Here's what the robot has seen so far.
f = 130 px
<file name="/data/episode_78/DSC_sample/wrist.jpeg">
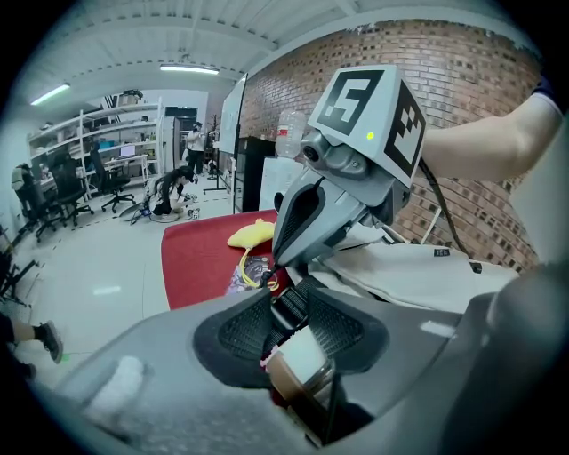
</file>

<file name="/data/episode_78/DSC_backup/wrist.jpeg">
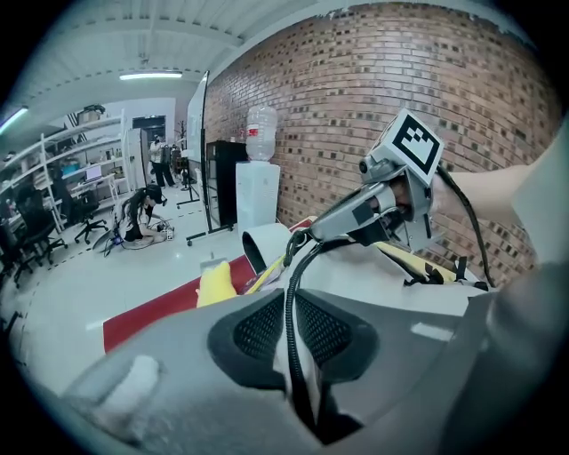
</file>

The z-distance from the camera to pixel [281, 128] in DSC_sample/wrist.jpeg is 106.4 cm.
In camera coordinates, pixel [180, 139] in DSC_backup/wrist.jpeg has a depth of 242.4 cm.
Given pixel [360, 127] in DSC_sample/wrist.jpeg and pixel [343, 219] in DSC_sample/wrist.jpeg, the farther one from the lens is pixel [343, 219] in DSC_sample/wrist.jpeg.
